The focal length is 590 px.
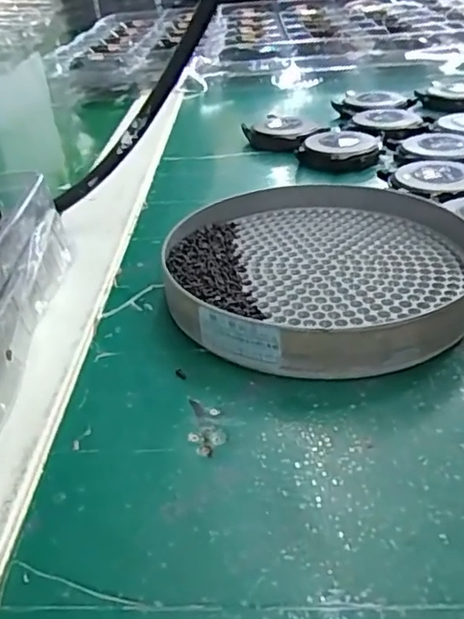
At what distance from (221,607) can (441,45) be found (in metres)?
0.534

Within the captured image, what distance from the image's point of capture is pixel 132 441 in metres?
0.162

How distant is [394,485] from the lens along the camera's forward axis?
0.144 m

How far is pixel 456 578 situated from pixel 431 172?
21.6 cm

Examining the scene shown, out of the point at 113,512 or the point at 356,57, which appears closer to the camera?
the point at 113,512

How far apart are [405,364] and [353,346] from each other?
0.021 m

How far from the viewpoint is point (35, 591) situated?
0.124m

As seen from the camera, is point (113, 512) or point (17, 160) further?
point (17, 160)

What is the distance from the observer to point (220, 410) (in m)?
0.171

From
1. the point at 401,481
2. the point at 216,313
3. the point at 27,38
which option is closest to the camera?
the point at 401,481

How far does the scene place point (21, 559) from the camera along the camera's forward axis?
13.1cm

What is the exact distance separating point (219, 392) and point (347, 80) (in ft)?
1.379

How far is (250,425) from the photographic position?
0.163 metres

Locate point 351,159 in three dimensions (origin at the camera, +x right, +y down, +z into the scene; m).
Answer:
(0.066, -0.082, 0.328)

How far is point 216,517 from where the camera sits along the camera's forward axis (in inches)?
5.46

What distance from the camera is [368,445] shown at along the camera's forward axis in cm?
15.6

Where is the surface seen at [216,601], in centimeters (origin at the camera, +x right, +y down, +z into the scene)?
(-0.3, 6.1, 12.1)

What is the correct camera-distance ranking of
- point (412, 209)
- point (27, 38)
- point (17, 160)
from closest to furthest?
point (412, 209), point (27, 38), point (17, 160)

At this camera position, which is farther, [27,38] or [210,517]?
[27,38]

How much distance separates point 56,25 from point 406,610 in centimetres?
106.5

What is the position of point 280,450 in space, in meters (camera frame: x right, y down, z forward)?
(0.013, 0.038, 0.156)

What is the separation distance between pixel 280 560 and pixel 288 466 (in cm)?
2.7

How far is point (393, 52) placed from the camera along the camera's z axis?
0.521 meters
